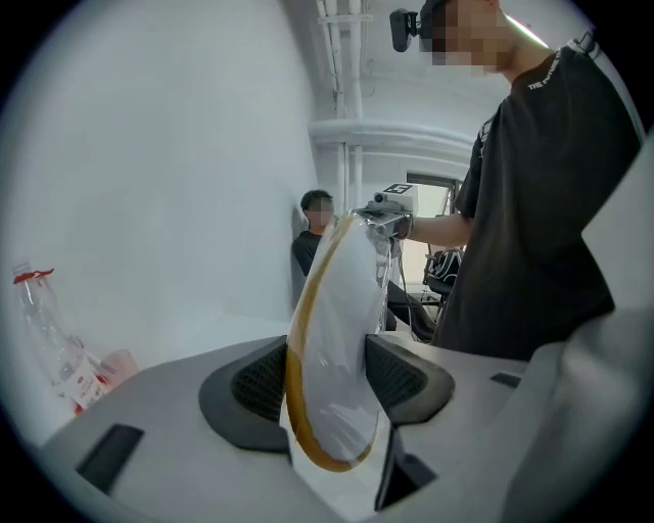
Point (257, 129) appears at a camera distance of 0.55 metres.
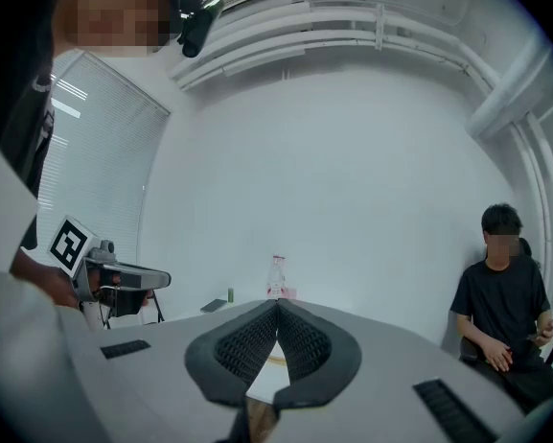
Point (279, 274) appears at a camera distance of 0.81 metres.
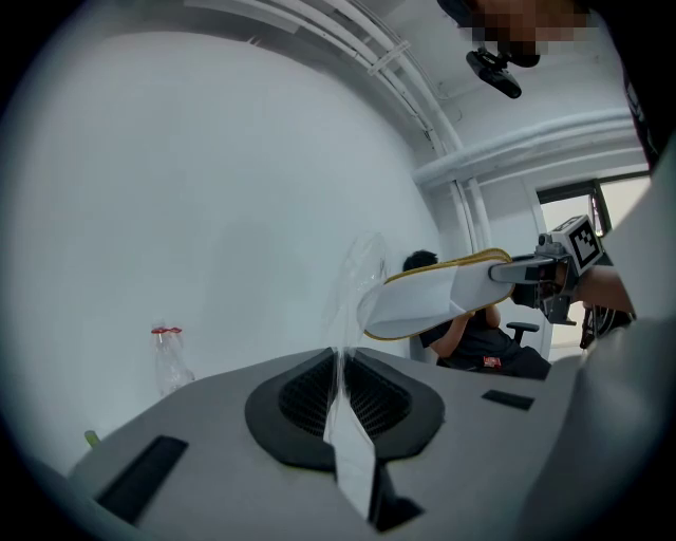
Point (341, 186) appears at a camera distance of 0.69 metres.
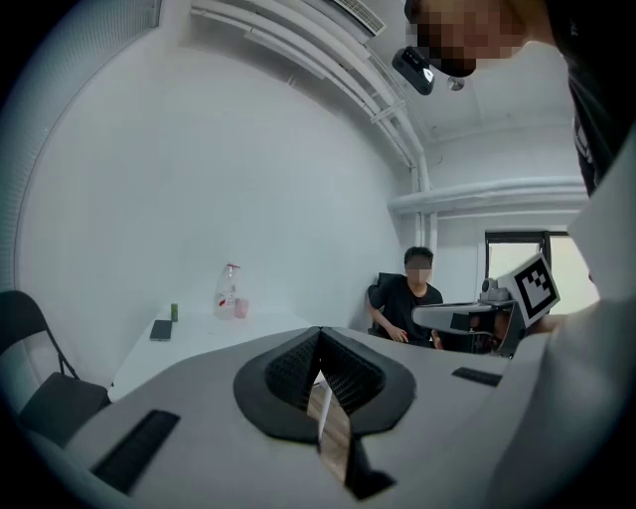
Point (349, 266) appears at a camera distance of 1.39 metres.
